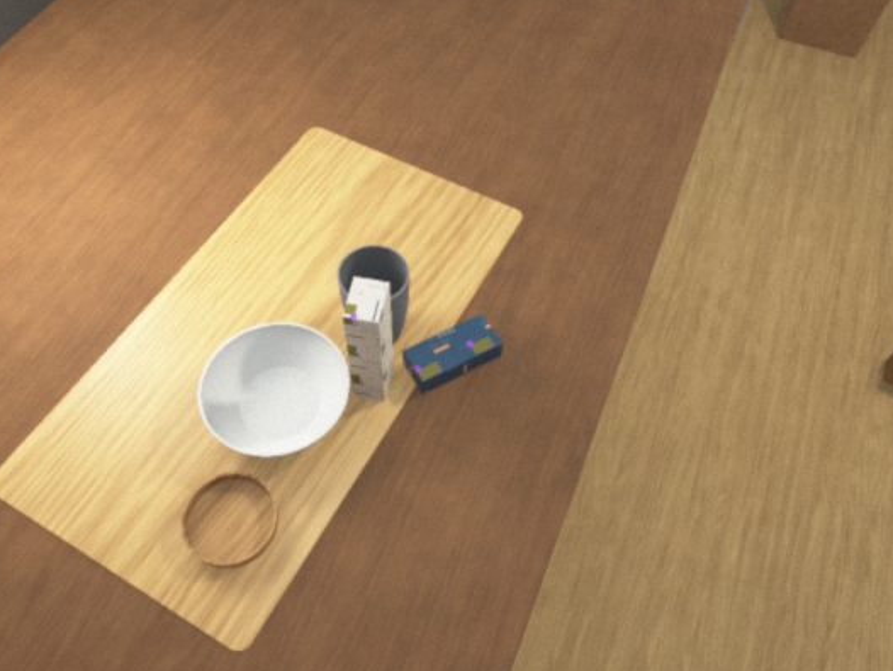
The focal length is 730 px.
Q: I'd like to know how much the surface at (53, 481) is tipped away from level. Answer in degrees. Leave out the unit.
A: 0
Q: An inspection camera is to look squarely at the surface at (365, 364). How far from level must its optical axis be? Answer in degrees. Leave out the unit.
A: 0
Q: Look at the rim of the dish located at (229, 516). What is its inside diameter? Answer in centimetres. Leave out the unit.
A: 9
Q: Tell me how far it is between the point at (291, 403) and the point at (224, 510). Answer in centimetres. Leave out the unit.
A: 14
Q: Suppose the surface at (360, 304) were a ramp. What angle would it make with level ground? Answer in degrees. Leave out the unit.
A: 0
